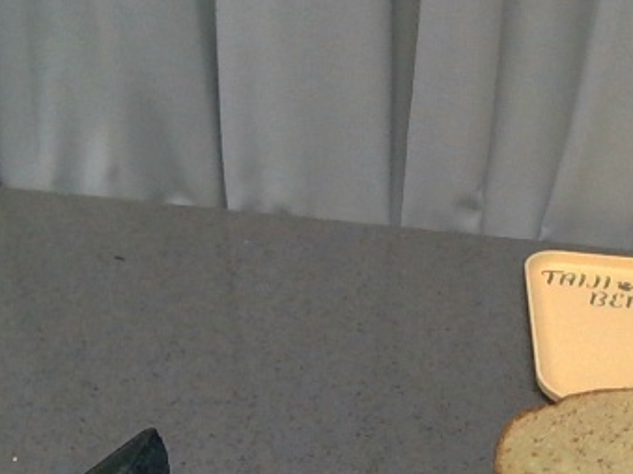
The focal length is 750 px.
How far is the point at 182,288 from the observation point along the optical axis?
2.184 feet

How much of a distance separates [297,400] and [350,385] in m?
0.040

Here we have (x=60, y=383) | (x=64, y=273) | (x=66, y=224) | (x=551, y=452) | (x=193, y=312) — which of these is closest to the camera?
(x=551, y=452)

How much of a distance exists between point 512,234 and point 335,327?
9.55 inches

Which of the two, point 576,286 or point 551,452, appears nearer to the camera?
point 551,452

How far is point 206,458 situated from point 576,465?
0.778 feet

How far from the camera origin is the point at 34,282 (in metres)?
0.678

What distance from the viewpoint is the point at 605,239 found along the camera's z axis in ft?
2.364

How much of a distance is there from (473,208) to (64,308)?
0.389 m

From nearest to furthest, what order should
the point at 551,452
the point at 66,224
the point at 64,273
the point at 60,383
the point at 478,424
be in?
the point at 551,452, the point at 478,424, the point at 60,383, the point at 64,273, the point at 66,224

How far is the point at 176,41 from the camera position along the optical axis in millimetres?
735

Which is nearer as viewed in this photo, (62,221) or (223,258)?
(223,258)

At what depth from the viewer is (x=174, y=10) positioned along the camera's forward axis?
721 mm

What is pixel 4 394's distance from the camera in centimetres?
53.9

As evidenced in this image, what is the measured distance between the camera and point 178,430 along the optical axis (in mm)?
501

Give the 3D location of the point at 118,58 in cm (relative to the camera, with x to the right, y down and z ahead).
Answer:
(-18.2, -16.4, 74.2)

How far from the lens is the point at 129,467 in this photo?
0.289 ft

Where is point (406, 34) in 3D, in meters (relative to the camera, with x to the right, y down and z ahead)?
(0.082, -0.181, 0.689)

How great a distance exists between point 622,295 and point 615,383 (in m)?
0.142

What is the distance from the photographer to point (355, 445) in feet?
1.583

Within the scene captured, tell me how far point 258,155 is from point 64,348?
0.895ft

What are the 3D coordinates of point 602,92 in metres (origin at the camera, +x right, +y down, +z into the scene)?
(0.254, -0.129, 0.654)

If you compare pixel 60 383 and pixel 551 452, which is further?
pixel 60 383
